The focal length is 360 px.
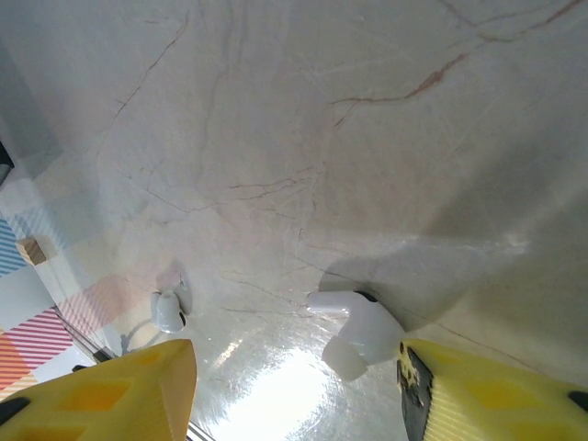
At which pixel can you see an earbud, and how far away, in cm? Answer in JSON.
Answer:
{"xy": [358, 332], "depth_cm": 9.8}

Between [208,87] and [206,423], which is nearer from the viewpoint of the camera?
[208,87]

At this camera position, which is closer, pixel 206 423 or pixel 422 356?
pixel 422 356

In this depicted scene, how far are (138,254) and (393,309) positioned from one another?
16.8 cm

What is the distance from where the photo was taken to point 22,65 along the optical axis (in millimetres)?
206

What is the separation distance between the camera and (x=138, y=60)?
0.418ft

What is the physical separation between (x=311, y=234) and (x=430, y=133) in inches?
1.84

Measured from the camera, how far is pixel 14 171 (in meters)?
0.348

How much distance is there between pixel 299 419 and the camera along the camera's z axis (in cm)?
17.0

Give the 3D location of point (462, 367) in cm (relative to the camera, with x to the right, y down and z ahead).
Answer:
(3.5, 3.0, 7.2)

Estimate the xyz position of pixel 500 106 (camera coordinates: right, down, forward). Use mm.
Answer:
(36, -20, 62)

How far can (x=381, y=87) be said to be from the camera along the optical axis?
7.4 centimetres

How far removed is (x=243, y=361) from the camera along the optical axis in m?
0.182

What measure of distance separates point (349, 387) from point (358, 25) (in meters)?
0.115

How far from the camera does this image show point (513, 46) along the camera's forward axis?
0.057m

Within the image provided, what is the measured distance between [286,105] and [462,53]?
43mm

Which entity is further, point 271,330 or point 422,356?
point 271,330

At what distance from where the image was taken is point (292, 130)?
0.310ft
